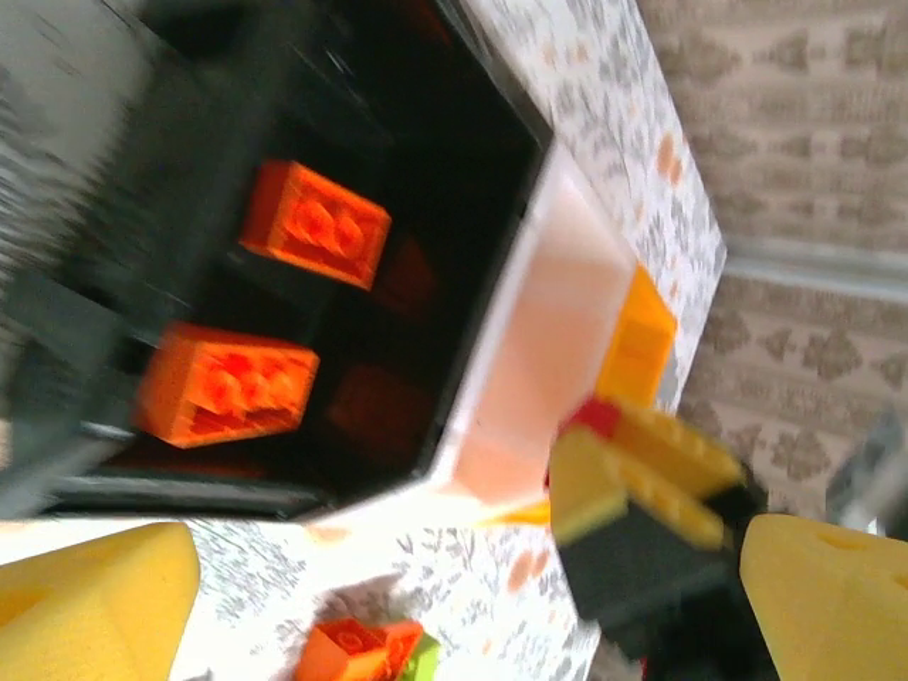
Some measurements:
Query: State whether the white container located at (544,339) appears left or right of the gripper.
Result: right
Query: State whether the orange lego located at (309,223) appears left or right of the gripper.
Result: left
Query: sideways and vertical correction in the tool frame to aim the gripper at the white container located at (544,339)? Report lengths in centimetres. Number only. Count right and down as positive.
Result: 4.6, 6.6
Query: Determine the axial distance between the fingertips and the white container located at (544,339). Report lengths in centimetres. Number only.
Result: 21.8
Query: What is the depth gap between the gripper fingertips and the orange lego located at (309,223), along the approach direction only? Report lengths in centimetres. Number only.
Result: 13.0
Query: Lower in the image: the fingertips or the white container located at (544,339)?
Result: the fingertips
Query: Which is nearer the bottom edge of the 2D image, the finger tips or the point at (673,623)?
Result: the point at (673,623)
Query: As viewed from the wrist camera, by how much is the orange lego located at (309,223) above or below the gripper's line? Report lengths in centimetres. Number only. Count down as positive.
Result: -2.3
